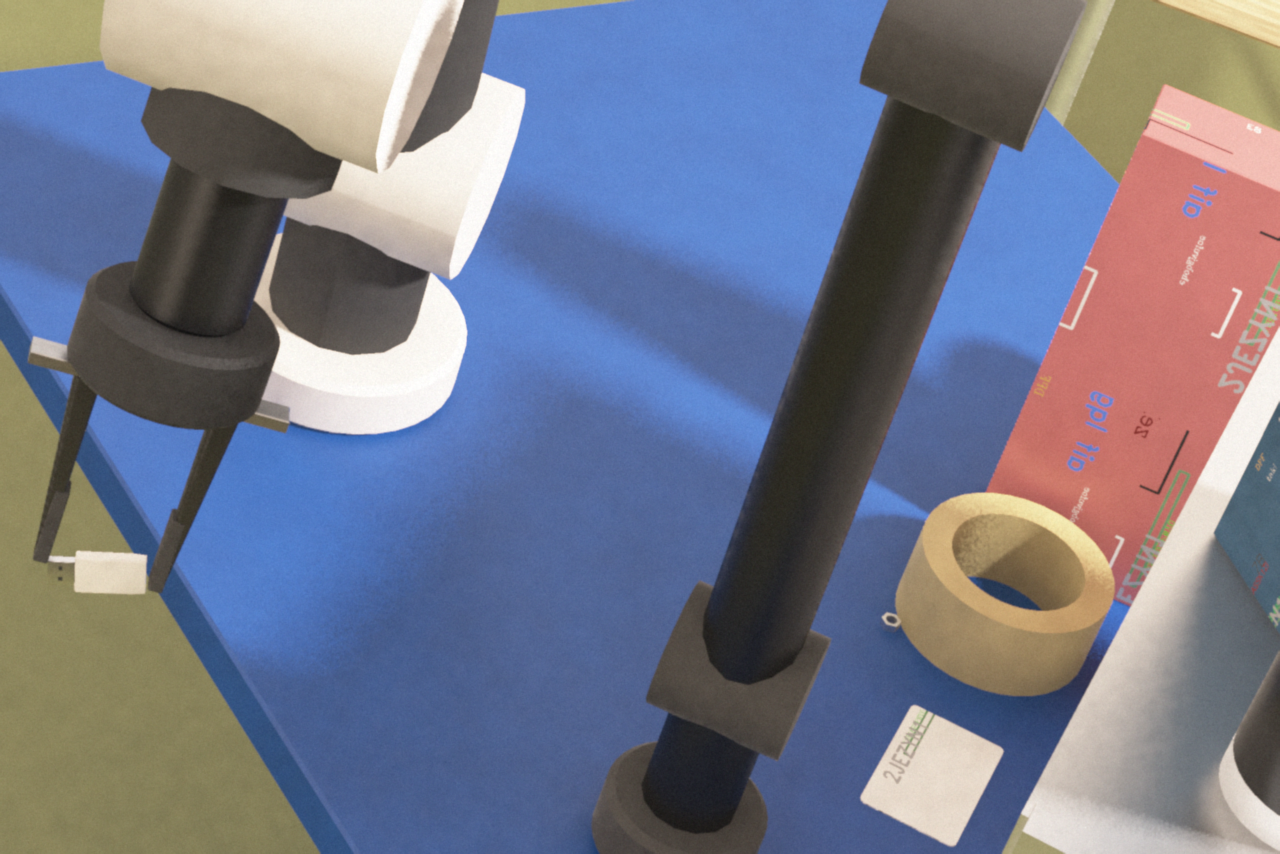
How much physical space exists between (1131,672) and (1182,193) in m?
0.461

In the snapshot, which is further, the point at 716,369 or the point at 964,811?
the point at 716,369

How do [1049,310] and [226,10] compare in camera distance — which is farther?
[1049,310]

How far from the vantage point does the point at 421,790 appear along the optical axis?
1.651m

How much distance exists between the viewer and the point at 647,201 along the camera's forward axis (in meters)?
2.081

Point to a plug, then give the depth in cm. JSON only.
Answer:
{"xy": [99, 572], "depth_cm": 146.2}

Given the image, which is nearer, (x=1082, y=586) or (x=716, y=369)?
(x=1082, y=586)

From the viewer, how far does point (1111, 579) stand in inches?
72.41

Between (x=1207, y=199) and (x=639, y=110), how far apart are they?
51.1 centimetres

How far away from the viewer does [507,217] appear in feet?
6.659

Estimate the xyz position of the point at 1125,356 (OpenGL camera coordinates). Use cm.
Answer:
(26.1, 3.8, -181.3)

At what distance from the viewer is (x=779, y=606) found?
1517 mm

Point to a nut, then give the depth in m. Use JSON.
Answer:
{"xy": [892, 620], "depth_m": 1.837}

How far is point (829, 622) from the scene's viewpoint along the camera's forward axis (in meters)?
1.826

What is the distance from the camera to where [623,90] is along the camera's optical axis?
2167 millimetres

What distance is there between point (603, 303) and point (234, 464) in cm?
28.9

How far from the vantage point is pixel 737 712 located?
1565 millimetres

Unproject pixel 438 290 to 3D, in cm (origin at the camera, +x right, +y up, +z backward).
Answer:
(-11.3, 7.7, -189.9)

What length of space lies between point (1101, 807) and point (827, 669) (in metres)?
0.516
